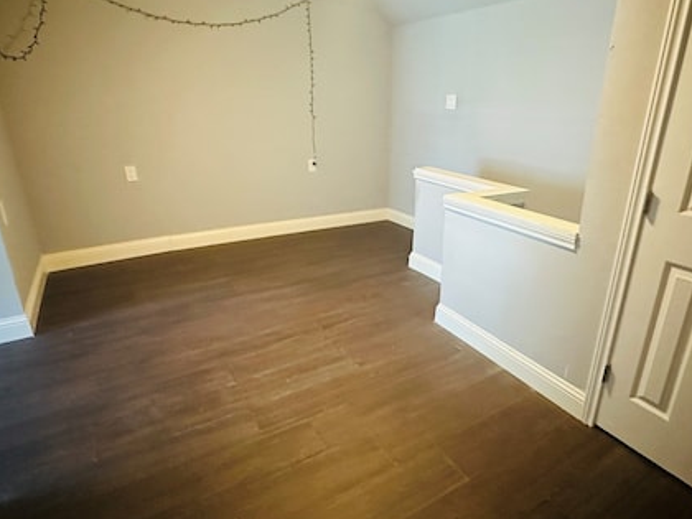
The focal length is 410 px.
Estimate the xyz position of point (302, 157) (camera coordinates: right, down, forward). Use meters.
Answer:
(-0.42, -1.04, 4.09)

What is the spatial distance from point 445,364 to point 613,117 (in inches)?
54.2

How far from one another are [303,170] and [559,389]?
3.10 metres

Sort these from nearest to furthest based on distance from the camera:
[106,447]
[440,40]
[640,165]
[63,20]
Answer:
[640,165], [106,447], [63,20], [440,40]

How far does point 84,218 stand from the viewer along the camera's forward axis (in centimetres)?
343

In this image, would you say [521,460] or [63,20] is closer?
[521,460]

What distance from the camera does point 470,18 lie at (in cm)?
327

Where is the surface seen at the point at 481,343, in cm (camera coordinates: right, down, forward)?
(76, 46, 222)

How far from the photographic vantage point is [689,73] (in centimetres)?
120

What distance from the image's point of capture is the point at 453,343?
233cm

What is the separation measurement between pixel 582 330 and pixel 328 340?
1320mm

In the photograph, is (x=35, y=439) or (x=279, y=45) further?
(x=279, y=45)

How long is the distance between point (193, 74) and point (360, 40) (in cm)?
166

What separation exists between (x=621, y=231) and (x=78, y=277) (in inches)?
142

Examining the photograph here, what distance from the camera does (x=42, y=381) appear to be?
214cm

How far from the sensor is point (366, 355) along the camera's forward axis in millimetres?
2254

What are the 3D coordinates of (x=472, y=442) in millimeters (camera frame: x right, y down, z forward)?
(528, 751, 1683)

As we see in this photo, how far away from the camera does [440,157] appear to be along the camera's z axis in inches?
153

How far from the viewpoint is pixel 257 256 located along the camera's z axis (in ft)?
12.0

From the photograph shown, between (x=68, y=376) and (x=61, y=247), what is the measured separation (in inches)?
66.4

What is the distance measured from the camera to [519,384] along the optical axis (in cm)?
199

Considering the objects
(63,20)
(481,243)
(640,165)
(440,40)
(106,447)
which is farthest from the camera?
(440,40)

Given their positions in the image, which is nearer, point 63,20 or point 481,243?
point 481,243
